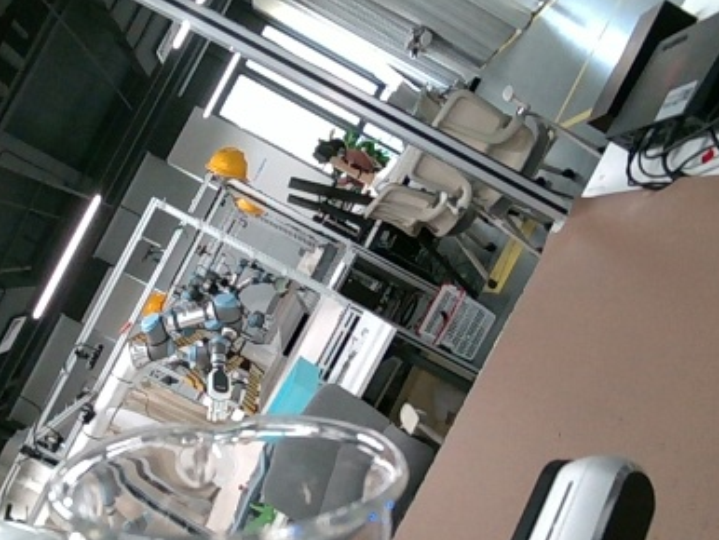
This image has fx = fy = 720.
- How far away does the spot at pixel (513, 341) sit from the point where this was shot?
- Close to 128.1 centimeters.
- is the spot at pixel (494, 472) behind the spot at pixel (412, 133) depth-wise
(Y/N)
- N.
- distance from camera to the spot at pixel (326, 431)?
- 12.6 centimeters from the camera.
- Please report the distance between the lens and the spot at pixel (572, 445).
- 92.1 centimeters, roughly.
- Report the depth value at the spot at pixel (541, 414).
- The spot at pixel (541, 414) sits about 104.6 centimeters away.
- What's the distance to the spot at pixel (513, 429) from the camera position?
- 110.5 centimeters or so.
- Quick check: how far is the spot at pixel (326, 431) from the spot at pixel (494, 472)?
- Best guess: 102.5 centimeters.
